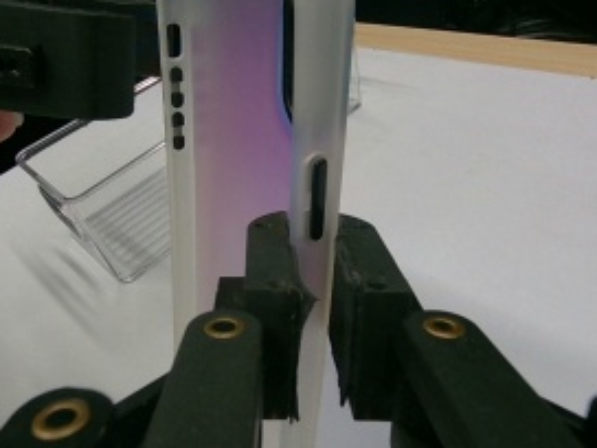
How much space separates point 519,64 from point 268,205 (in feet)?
1.33

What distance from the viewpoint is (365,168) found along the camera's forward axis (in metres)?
0.35

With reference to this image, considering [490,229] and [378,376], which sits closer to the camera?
[378,376]

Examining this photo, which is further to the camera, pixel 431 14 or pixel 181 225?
pixel 431 14

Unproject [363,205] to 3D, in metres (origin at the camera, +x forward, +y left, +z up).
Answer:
(0.317, -0.042, 0.012)

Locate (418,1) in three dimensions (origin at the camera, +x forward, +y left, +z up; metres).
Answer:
(1.560, -0.383, 0.719)

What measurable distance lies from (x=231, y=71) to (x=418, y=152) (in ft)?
0.86

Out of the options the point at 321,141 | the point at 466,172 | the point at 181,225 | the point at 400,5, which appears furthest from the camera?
the point at 400,5

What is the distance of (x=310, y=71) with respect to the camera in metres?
0.07

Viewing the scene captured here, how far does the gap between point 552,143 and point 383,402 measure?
0.30 meters

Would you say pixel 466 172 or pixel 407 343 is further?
pixel 466 172

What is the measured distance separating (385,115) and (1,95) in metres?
0.30

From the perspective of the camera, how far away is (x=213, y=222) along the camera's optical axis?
0.13 metres

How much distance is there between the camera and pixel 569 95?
365 millimetres

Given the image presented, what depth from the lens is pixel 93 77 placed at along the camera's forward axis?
14.7 centimetres

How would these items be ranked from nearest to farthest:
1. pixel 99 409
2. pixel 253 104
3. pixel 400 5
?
pixel 99 409 → pixel 253 104 → pixel 400 5

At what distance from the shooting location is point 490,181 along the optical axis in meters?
0.31

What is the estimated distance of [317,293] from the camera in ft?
0.30

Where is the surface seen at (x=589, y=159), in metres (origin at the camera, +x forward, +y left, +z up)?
(0.309, -0.181, 0.041)

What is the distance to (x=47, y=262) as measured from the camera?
335 millimetres

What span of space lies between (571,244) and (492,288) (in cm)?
5.2

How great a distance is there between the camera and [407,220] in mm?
299

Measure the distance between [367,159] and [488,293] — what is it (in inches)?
5.55
